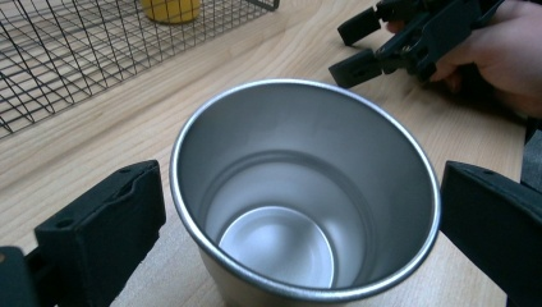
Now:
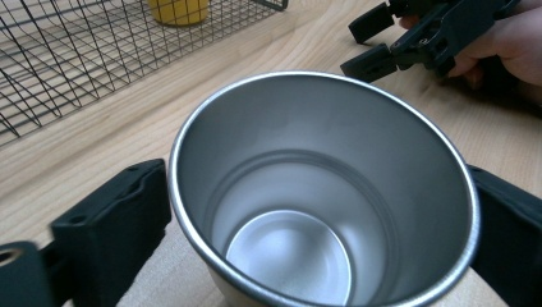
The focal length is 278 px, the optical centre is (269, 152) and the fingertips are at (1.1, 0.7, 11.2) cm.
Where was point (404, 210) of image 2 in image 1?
[381, 207]
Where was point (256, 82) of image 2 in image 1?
[249, 89]
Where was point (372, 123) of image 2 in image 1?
[354, 127]
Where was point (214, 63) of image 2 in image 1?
[206, 62]
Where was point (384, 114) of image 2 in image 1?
[364, 121]
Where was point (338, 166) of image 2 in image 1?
[323, 167]
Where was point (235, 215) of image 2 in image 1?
[228, 210]
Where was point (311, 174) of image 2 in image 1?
[298, 173]
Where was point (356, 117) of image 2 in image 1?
[339, 121]
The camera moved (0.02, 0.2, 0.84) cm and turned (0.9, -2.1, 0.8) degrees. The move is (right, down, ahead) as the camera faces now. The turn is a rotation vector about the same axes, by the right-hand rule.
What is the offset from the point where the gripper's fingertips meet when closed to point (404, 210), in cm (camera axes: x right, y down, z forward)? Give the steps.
Match in image 1: (381, 207)
Lens distortion: small
Corrected for the turn = (381, 207) rotated by (-0.9, 2.1, -0.8) degrees = (394, 211)
Shift in x = 394 − 404 = -10 px
Pixels from centre = 394 − 269 = 125 px
Depth = (focal length × move right − pixels from centre × move ahead) ÷ shift = (278 × 0.02 − 125 × 0.84) ÷ (-10) = (5.56 − 105) ÷ (-10) = -99.44 ÷ (-10) = 9.9 cm
Right of the camera = (x − centre x) × depth ÷ focal length = (404 − 269) × 9.9 ÷ 278 = 4.8 cm
Down from the camera = (y − centre y) × depth ÷ focal length = (210 − 152) × 9.9 ÷ 278 = 2.1 cm
Offset = (right, down, depth) − fingertips = (4.8, 2.1, 9.9) − (1.1, 0.7, 11.2) = (3.7, 1.4, -1.3) cm
Between the fingers? maybe
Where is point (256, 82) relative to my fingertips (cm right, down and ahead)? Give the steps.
Match in image 1: (249, 89)
Lens distortion: small
Corrected for the turn = (249, 89) rotated by (-0.9, 2.1, -0.8) degrees = (258, 94)
Shift in y = 94 − 82 = 12 px
Pixels from centre = 94 − 152 = -58 px
Depth = (focal length × move down − pixels from centre × move ahead) ÷ shift = (278 × 0.2 − (-58) × 0.84) ÷ 12 = (55.6 − (-48.72)) ÷ 12 = 104.32 ÷ 12 = 8.7 cm
Right of the camera = (x − centre x) × depth ÷ focal length = (256 − 269) × 8.7 ÷ 278 = -0.4 cm
Down from the camera = (y − centre y) × depth ÷ focal length = (82 − 152) × 8.7 ÷ 278 = -2.2 cm
Offset = (right, down, depth) − fingertips = (-0.4, -2.2, 8.7) − (1.1, 0.7, 11.2) = (-1.5, -2.9, -2.5) cm
Between the fingers? no
